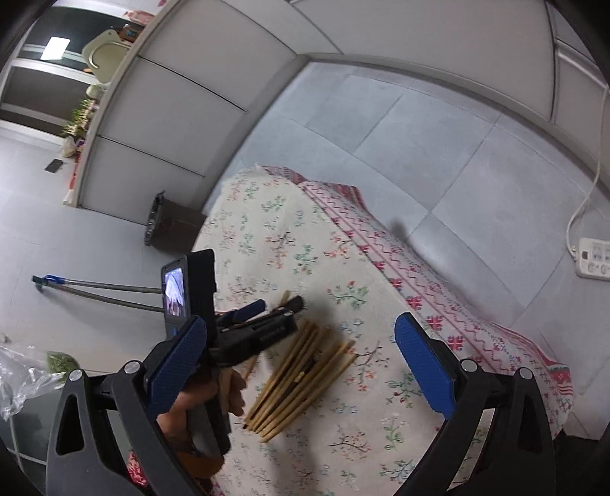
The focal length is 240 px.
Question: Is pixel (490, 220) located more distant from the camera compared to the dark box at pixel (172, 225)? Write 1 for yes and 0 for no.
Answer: 0

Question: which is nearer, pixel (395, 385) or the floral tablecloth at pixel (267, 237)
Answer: Pixel (395, 385)

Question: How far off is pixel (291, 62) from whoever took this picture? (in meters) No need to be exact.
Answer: 0.89 meters

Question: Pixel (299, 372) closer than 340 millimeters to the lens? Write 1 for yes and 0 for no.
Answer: 1

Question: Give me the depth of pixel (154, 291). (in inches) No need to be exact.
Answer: 28 inches

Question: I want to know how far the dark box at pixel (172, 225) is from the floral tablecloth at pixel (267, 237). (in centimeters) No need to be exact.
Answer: 82 centimeters

